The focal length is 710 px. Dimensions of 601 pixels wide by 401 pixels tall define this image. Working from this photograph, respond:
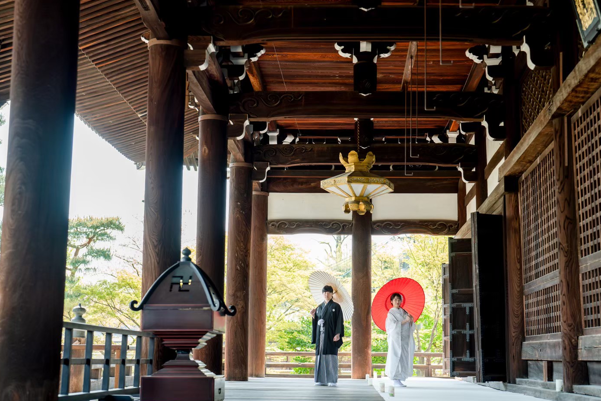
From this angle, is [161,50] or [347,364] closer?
[161,50]

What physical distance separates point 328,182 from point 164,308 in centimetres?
363

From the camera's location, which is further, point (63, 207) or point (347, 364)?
point (347, 364)

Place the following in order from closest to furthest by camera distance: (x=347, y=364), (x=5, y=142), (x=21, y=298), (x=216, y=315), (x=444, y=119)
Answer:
(x=21, y=298)
(x=216, y=315)
(x=444, y=119)
(x=347, y=364)
(x=5, y=142)

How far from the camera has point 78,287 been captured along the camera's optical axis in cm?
1868

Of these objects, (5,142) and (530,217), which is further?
(5,142)

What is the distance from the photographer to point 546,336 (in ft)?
21.4

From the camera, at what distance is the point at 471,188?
11483 millimetres

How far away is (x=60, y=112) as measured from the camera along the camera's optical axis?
11.5 feet

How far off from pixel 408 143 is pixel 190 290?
8.05m

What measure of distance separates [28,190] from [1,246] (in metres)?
0.30

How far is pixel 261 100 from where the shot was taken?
8770 millimetres

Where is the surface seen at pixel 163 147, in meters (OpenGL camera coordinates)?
(-1.11, 0.44, -5.82)

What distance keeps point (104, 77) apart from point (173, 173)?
2.27 m

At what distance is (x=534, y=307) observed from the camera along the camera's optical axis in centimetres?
709

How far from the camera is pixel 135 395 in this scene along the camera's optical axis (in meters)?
5.43

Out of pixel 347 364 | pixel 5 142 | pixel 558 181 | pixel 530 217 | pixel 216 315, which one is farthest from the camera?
pixel 5 142

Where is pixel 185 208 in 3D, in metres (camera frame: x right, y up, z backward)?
(-3.97, -0.26, -24.48)

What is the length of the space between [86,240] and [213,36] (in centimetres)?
1519

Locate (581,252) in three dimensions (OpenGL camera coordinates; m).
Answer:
(2.15, -0.40, -5.43)

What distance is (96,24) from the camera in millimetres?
6463

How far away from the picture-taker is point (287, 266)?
21391 millimetres

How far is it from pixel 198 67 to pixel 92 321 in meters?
14.6
